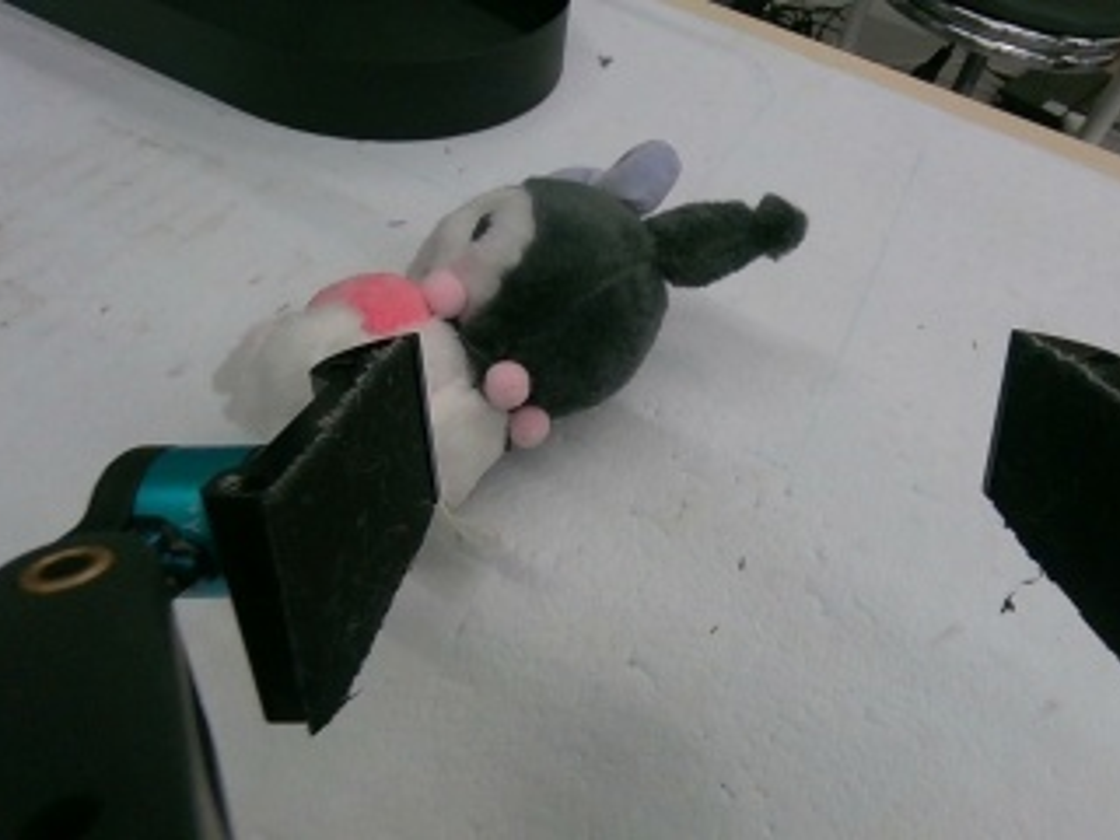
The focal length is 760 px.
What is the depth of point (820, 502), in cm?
20.3
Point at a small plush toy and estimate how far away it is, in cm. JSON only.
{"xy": [530, 288], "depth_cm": 16.0}
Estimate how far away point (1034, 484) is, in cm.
9.8
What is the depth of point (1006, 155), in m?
0.35
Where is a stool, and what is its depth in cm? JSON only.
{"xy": [1055, 36], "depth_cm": 87.4}
